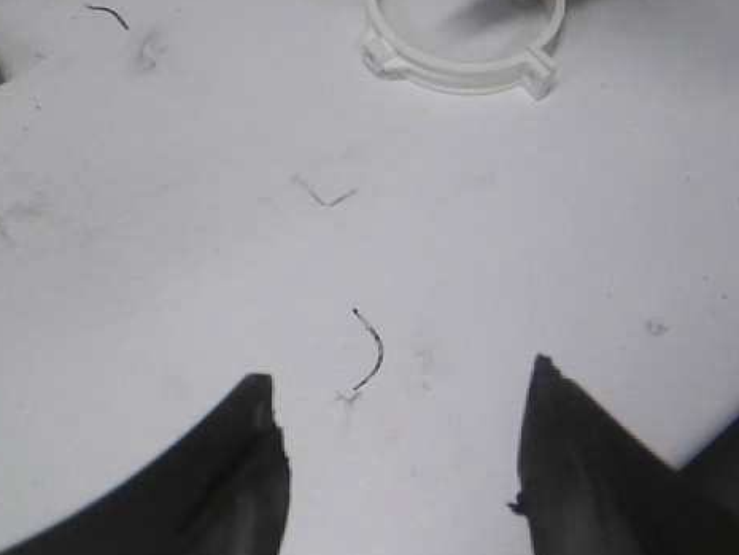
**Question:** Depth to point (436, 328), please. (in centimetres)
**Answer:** about 38.2 cm

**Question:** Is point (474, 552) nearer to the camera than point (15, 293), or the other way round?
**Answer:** point (474, 552)

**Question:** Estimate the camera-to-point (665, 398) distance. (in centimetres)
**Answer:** about 36.5 cm

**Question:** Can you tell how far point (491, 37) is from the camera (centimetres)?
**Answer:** about 47.0 cm

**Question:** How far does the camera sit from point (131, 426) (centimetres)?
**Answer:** about 36.2 cm

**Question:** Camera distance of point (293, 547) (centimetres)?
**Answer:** about 33.7 cm

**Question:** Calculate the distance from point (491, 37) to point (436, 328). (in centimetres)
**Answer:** about 19.8 cm

